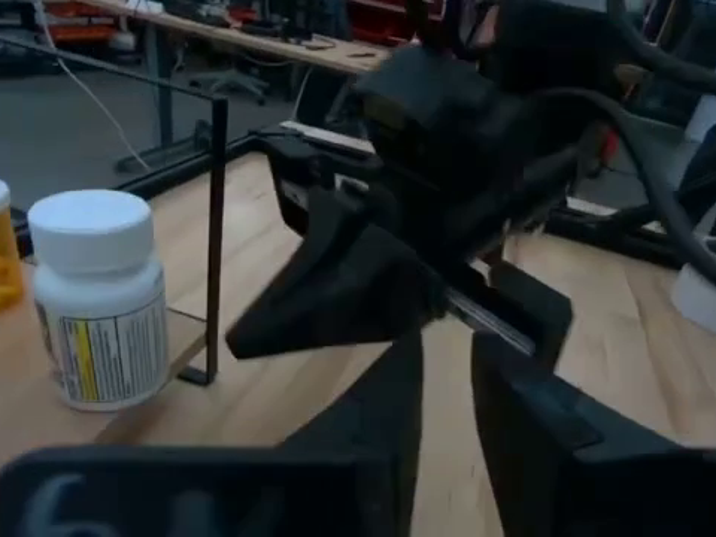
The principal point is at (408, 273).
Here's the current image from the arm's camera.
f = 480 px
Prompt: If the gripper's fingertips are the origin and the axes are the camera's (x right, y down, z forward), what are the white bottle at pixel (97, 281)'s coordinates in millimetres?
Response: (-138, -16, 88)

